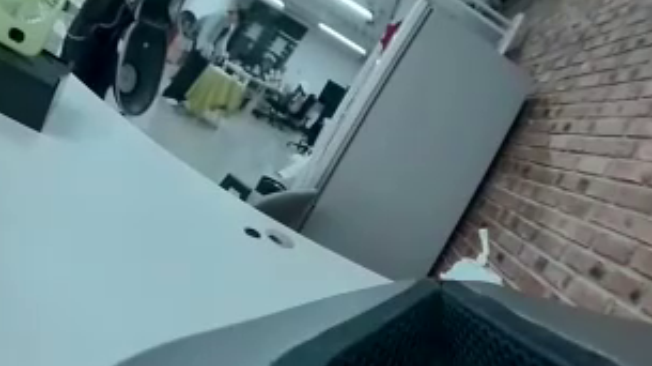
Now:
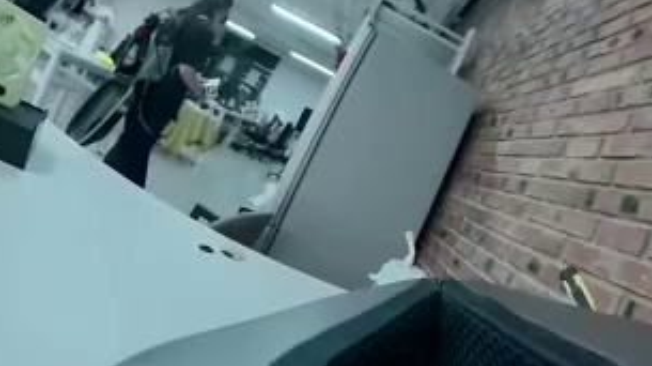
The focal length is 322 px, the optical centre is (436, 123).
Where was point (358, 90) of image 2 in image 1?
[407, 68]
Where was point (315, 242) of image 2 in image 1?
[352, 224]
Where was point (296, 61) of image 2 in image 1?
[323, 32]
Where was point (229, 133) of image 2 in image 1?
[252, 100]
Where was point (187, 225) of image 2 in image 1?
[229, 204]
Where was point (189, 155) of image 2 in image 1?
[212, 119]
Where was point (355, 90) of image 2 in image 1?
[405, 68]
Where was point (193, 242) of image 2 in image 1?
[238, 224]
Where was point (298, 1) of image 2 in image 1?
out of view
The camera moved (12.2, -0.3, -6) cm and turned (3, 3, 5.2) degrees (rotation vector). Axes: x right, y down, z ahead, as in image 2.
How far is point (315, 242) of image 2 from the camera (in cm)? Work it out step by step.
In image 1: (352, 224)
Lens distortion: too large to triangulate
Estimated depth ≈ 107.7 cm
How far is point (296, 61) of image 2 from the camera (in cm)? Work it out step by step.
In image 1: (323, 32)
Lens distortion: too large to triangulate
Estimated depth ≈ 426.8 cm
